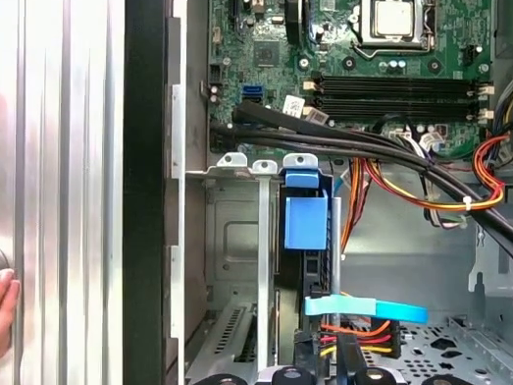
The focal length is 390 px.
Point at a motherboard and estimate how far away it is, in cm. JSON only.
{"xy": [335, 39], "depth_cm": 33.4}
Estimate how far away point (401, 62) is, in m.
0.33
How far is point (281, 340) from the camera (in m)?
0.20
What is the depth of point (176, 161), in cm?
18.3
